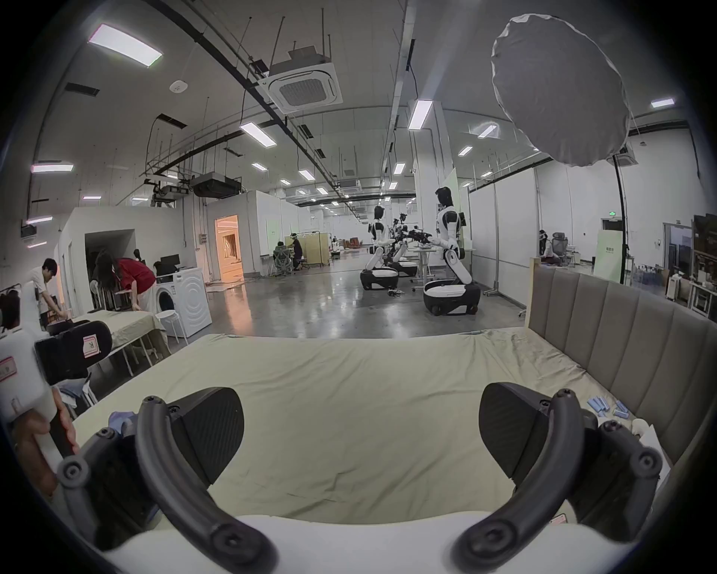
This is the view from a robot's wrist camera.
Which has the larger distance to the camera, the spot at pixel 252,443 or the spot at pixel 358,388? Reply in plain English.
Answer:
Of the spot at pixel 252,443 and the spot at pixel 358,388, the more distant from the viewpoint is the spot at pixel 358,388.
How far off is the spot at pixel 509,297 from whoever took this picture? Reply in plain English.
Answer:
The image puts the spot at pixel 509,297 at a depth of 265 cm.
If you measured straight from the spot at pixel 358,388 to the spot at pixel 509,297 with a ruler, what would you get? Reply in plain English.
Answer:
A string stretched from the spot at pixel 358,388 to the spot at pixel 509,297 would measure 300 cm.
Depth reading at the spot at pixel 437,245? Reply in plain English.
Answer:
The spot at pixel 437,245 appears at a camera distance of 228 cm.
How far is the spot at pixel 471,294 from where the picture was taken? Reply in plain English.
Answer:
The z-distance from the camera to the spot at pixel 471,294 is 234 cm.
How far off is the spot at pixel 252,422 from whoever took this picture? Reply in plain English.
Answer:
The spot at pixel 252,422 has a depth from the camera of 50 cm.
